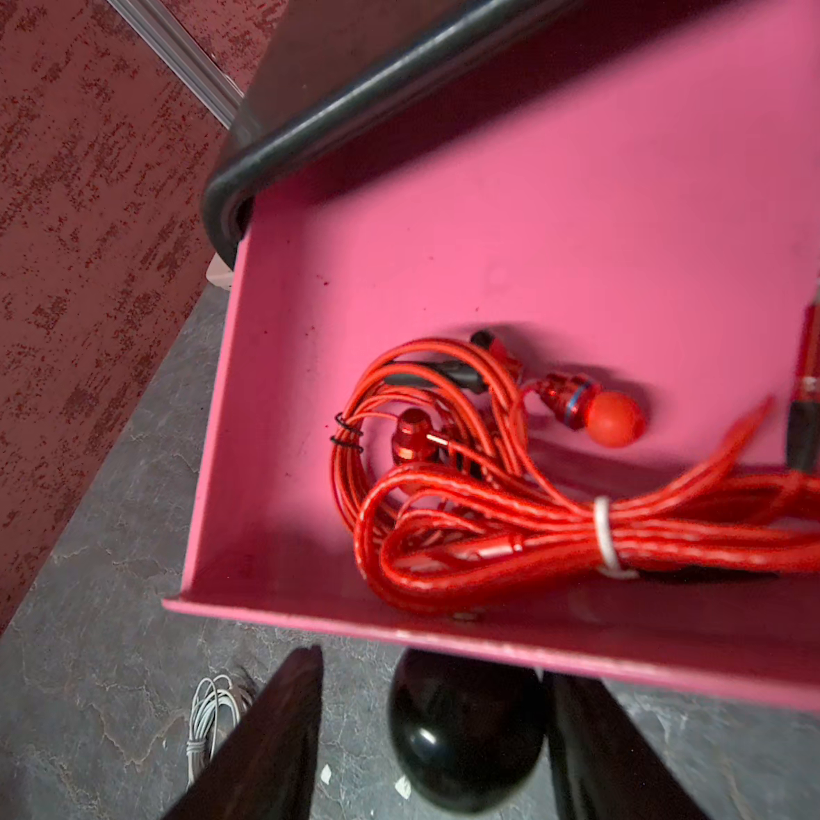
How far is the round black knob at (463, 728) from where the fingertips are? 1.6 cm.
